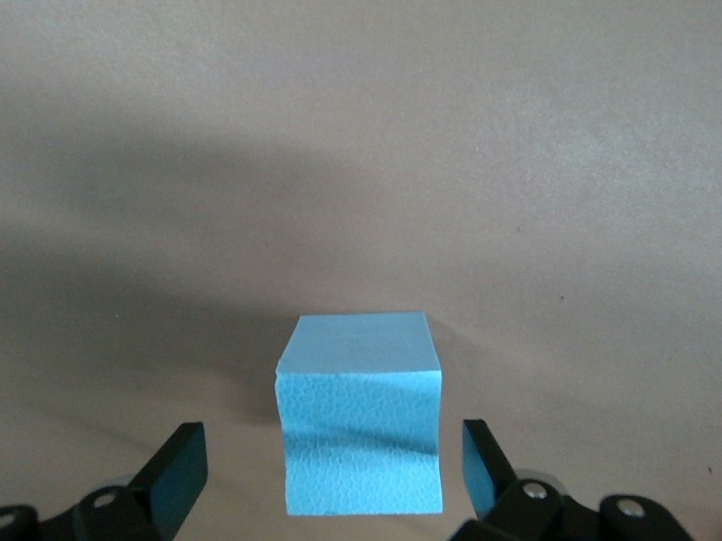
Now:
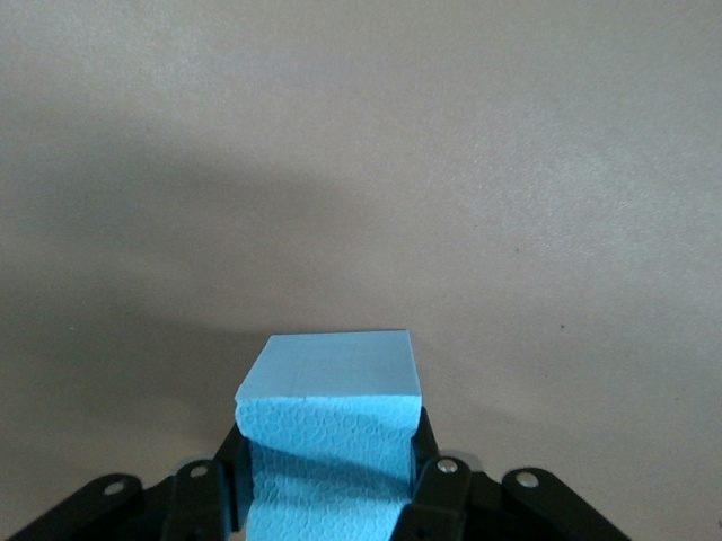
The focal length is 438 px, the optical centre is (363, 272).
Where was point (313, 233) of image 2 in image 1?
[329, 221]
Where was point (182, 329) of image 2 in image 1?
[215, 313]
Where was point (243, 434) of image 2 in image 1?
[278, 403]
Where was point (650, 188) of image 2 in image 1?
[642, 166]
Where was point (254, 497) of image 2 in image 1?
[287, 456]
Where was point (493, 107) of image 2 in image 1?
[493, 97]
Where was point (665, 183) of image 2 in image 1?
[656, 160]
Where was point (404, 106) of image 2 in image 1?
[409, 100]
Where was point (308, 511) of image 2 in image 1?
[339, 467]
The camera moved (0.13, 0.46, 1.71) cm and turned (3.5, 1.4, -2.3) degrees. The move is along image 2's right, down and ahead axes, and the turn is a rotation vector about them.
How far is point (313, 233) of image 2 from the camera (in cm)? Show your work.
In image 1: (329, 221)
Lens distortion: small
Without the rotation = (329, 221) rotated by (-3.5, -1.4, 2.3) degrees = (320, 246)
Disparity in y = 246 − 233 = 13 px
Pixels from centre = 246 − 272 = -26 px
Depth = (focal length × move down − pixels from centre × move ahead) ÷ disparity = (438 × 0.46 − (-26) × 1.71) ÷ 13 = (201.48 − (-44.46)) ÷ 13 = 245.94 ÷ 13 = 18.9 cm
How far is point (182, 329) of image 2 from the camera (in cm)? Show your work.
In image 1: (215, 313)
Lens distortion: small
Without the rotation = (215, 313) rotated by (-3.5, -1.4, 2.3) degrees = (200, 334)
Disparity in x = 200 − 182 = 18 px
Pixels from centre = 200 − 363 = -163 px
Depth = (focal length × move right − pixels from centre × move ahead) ÷ disparity = (438 × 0.13 − (-163) × 1.71) ÷ 18 = (56.94 − (-278.73)) ÷ 18 = 335.67 ÷ 18 = 18.6 cm
